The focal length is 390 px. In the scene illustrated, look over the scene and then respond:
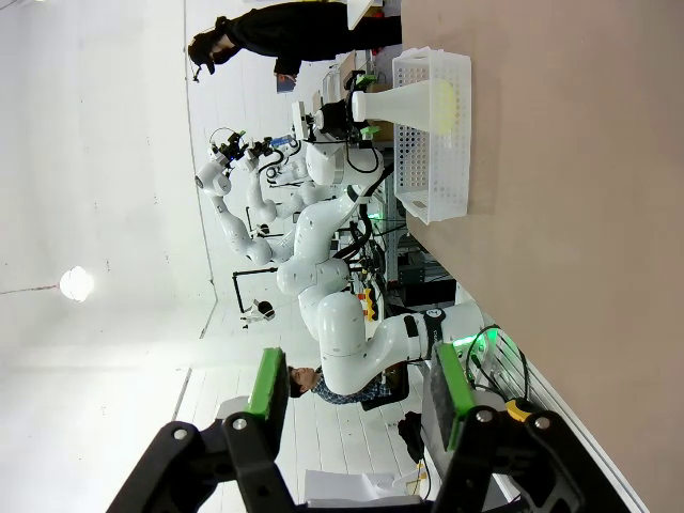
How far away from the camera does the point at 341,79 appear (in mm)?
1865

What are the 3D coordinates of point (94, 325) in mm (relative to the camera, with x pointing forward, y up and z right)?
(4440, -872, -3399)

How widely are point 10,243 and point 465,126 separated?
578.0 cm

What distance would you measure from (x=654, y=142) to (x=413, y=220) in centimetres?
72.1

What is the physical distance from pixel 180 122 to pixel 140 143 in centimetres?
59.8

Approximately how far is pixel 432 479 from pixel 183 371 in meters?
3.252

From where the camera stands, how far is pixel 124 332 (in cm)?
435.9

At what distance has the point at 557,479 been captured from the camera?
0.077 m

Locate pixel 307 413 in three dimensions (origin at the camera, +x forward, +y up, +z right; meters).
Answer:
(3.253, -1.352, -0.332)

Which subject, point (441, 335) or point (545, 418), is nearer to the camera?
point (545, 418)

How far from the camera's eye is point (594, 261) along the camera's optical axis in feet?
1.096

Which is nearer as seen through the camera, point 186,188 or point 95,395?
point 95,395

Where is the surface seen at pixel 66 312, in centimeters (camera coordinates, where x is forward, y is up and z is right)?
(473.5, -77.4, -419.1)

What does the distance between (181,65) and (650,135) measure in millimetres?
4943

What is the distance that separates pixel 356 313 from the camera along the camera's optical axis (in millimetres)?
854

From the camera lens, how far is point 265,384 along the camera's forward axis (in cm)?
11.9

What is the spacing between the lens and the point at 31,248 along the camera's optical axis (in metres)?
4.250

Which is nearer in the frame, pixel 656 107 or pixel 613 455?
pixel 656 107

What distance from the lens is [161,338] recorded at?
4.304 m

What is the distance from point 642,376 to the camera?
0.871ft

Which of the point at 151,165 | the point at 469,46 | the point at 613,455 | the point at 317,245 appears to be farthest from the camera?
the point at 151,165

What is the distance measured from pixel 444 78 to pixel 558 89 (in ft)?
0.716

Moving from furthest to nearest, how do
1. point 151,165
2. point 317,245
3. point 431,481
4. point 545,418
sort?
point 151,165 > point 431,481 > point 317,245 > point 545,418
